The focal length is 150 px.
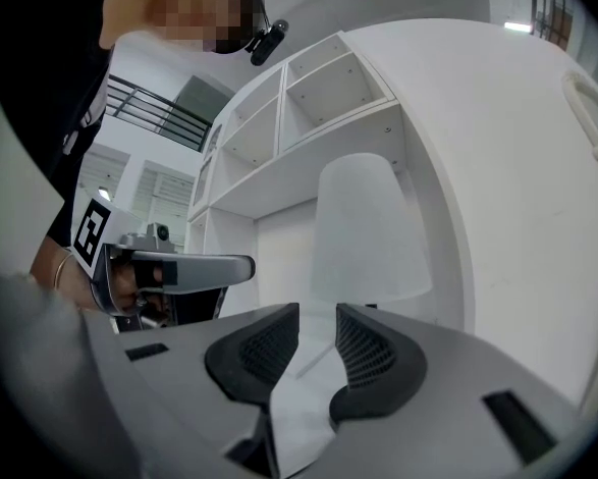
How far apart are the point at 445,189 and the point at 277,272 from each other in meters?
0.573

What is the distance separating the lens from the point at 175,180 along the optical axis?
2073 mm

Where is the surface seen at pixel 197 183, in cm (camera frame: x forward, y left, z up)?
(70.8, 54.1, 28.4)

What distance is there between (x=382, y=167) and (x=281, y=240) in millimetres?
487

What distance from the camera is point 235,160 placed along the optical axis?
64.8cm

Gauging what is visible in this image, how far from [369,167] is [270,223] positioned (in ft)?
1.765

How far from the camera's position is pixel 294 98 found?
1.324ft

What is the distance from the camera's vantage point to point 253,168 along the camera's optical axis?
724mm

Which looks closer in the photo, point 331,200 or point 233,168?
point 331,200

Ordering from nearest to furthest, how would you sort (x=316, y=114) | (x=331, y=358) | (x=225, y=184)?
1. (x=331, y=358)
2. (x=316, y=114)
3. (x=225, y=184)

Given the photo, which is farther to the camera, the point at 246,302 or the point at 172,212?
the point at 172,212

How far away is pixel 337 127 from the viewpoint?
9.27 inches

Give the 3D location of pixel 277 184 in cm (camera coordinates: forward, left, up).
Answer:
(42.9, 6.4, 15.8)

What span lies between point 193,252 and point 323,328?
2.216 ft

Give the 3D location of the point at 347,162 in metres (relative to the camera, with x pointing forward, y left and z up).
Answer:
(0.161, -0.056, 0.090)

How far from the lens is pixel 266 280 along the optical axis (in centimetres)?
64.0

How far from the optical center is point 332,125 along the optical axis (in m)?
0.242

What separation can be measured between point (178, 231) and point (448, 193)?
6.129 metres

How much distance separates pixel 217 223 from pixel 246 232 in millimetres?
129

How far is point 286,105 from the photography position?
0.357 m

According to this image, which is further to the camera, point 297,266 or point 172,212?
point 172,212

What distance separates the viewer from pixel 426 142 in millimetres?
154

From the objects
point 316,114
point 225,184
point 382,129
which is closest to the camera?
point 382,129
